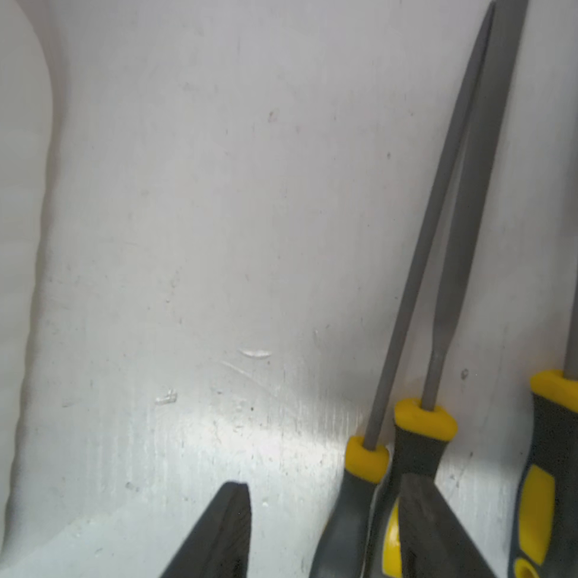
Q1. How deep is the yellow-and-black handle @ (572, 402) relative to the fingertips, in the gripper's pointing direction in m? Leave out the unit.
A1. 0.01

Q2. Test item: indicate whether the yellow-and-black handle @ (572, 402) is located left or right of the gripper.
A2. right

